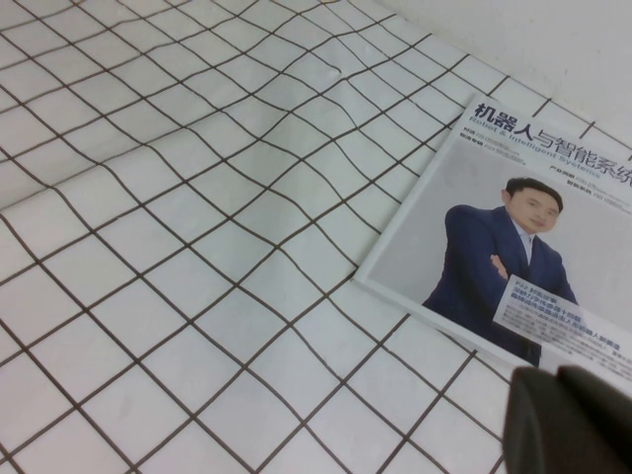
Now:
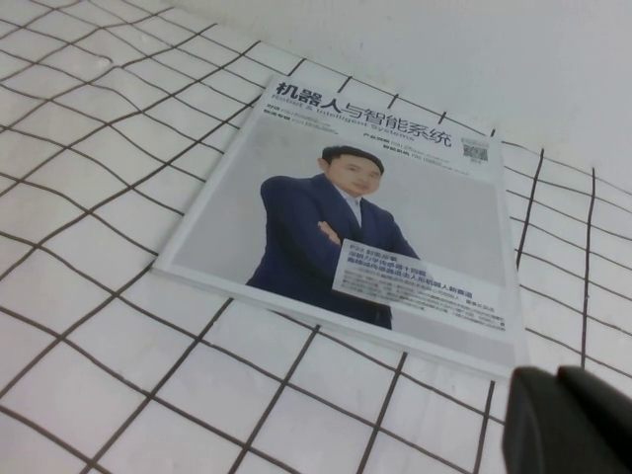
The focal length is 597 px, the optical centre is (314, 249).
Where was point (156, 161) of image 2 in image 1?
[364, 178]
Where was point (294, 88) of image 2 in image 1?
[492, 110]
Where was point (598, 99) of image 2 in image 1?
out of view
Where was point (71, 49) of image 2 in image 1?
[309, 57]
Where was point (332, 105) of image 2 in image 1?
[525, 131]
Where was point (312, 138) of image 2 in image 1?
[500, 167]
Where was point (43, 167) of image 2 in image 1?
[284, 177]
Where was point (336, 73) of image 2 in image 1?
[535, 94]
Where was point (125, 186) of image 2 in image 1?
[340, 199]
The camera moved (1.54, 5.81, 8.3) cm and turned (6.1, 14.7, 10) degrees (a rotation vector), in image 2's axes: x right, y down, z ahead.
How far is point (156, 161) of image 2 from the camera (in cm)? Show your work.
Same point in image 1: (364, 178)
Lens distortion: small
Without the rotation = (364, 178) rotated by (-6.1, -14.7, -10) degrees = (203, 247)
Parallax in y = 247 - 161 = 86 px
Pixels from centre = 247 - 249 = -2 px
Depth = (focal length * move down - pixels from centre * move ahead) / parallax = (597 * 5.81 - (-2) * 8.3) / 86 = (3468.57 - (-16.6)) / 86 = 3485.17 / 86 = 40.5 cm
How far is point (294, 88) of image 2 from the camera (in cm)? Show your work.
Same point in image 1: (492, 110)
Lens distortion: small
Without the rotation = (492, 110) rotated by (-6.1, -14.7, -10) degrees = (313, 165)
Parallax in y = 165 - 88 = 77 px
Pixels from centre = 165 - 249 = -84 px
Depth = (focal length * move down - pixels from centre * move ahead) / parallax = (597 * 5.81 - (-84) * 8.3) / 77 = (3468.57 - (-697.2)) / 77 = 4165.77 / 77 = 54.1 cm
